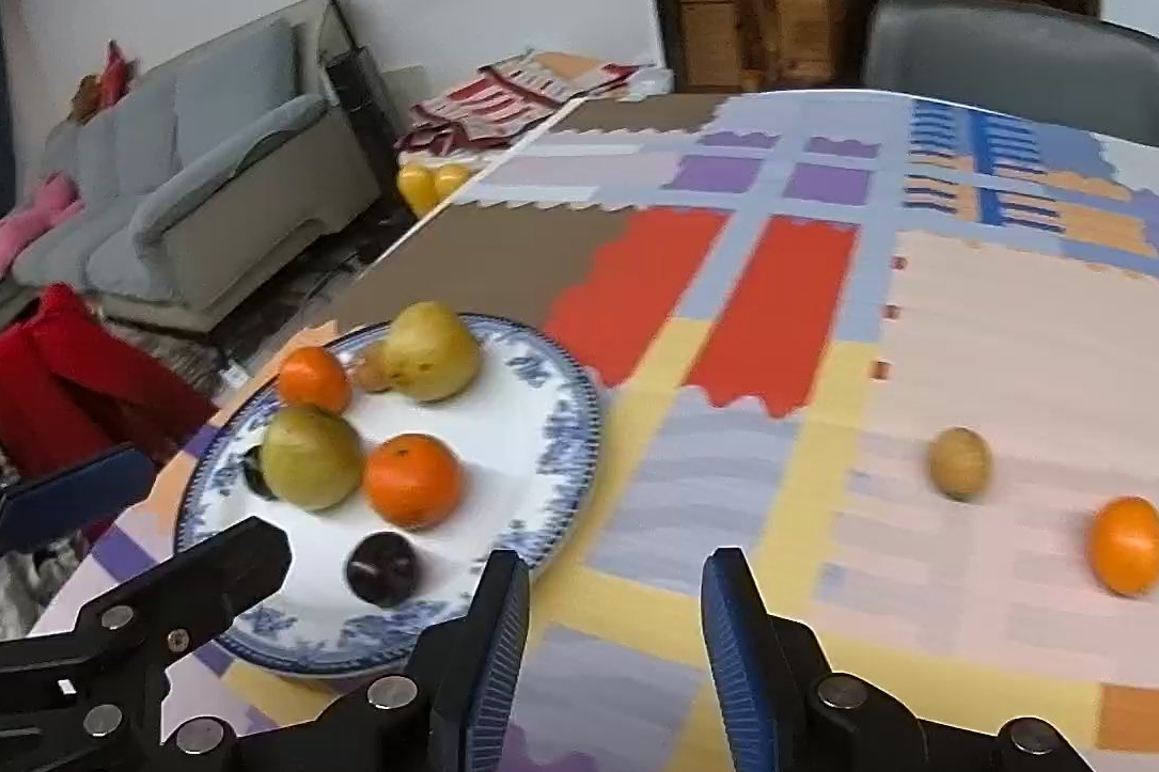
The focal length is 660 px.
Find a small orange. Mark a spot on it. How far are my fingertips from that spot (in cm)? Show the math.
Where the fingertips would meet: at (620, 574), depth ≈ 12.9 cm
Small orange: at (411, 483), depth ≈ 24.8 cm
Forward = object depth − fingertip depth = 24.8 − 12.9 = 11.9 cm
Right of the fingertips ≈ -8.1 cm
Down from the fingertips ≈ -0.1 cm
Straight-line distance = √(forward² + right² + down²) = √(11.9² + (-8.1)² + (-0.1)²) = 14.4 cm
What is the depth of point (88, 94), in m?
2.335
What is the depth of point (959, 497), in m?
0.229
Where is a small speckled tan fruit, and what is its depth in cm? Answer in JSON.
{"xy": [957, 458], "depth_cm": 22.5}
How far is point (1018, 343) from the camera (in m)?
0.291
